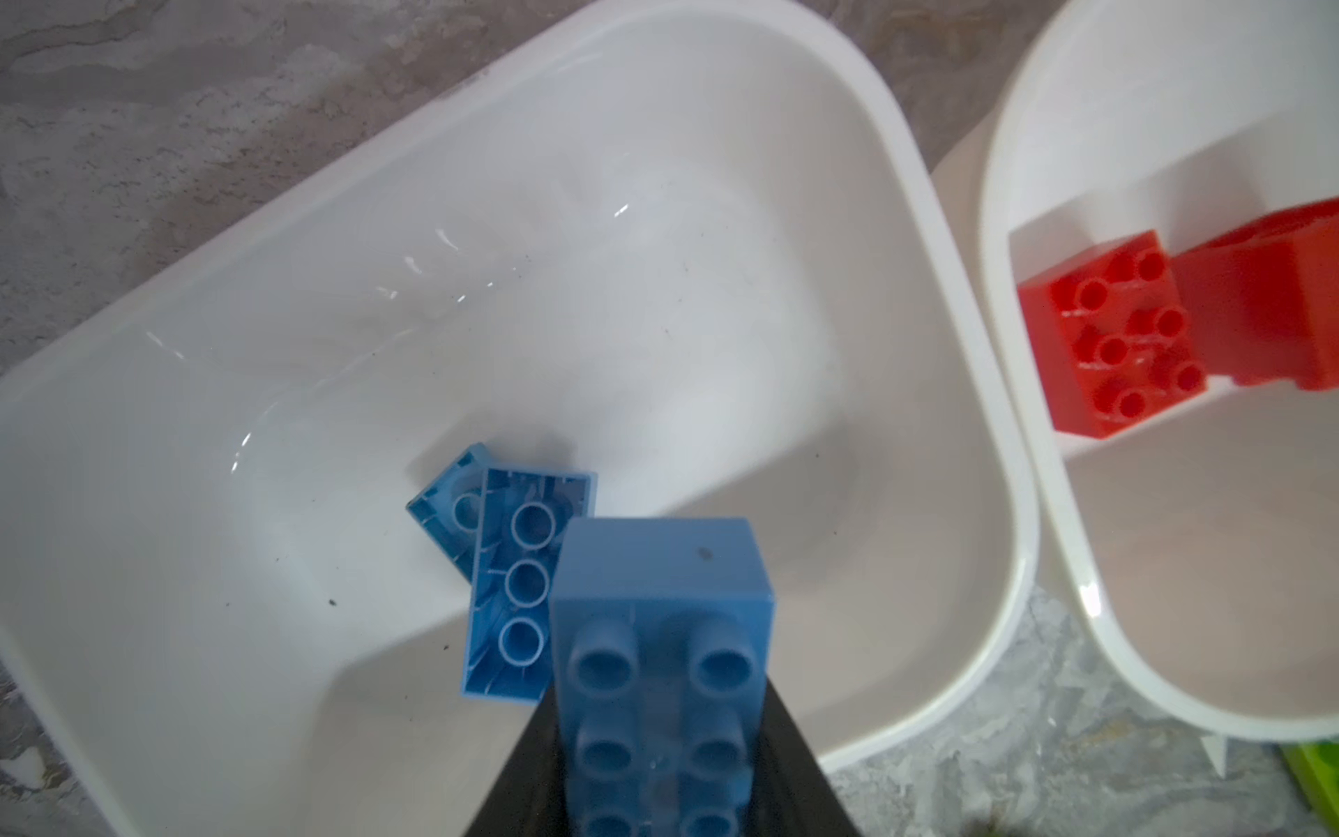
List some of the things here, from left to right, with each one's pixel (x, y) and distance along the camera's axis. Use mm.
white plastic bin: [695, 257]; 153 mm
red toy brick: [1107, 325]; 137 mm

